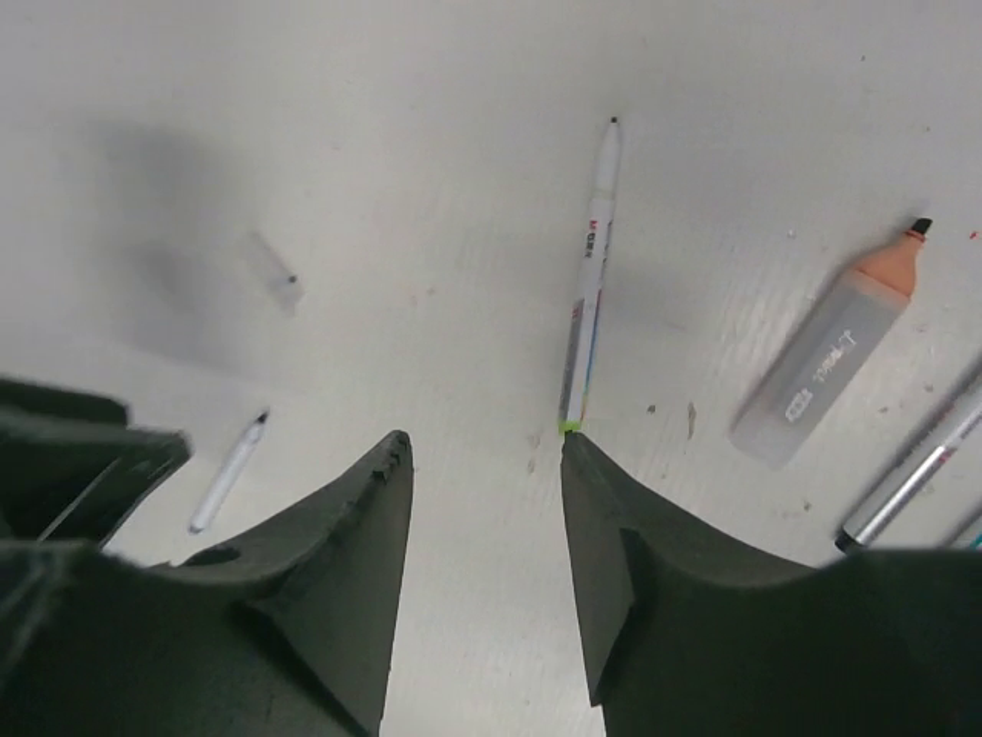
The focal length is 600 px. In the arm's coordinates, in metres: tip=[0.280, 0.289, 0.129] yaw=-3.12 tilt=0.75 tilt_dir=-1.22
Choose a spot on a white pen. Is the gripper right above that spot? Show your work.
White pen: at (226, 476)
Spot straight below the gripper: (568, 368)
Offset right in the picture ~ -0.189 m
Offset up in the picture ~ -0.070 m
Picture right, in the arm's axes = (cos(yaw), sin(yaw)) = (cos(-3.12), sin(-3.12)) = (-1.000, -0.022)
Picture up, in the arm's axes = (-sin(yaw), cos(yaw)) = (0.022, -1.000)
Move = offset right * picture right + offset up * picture up = -0.189 * (-1.000, -0.022) + (-0.070) * (0.022, -1.000) = (0.187, 0.074) m
Goal = tip + move = (0.280, 0.289) + (0.187, 0.074) = (0.467, 0.363) m
Length of the move = sqrt(0.187**2 + 0.074**2) = 0.201 m
Lined up (within 0.02 m)? 0.201 >= 0.02, so no
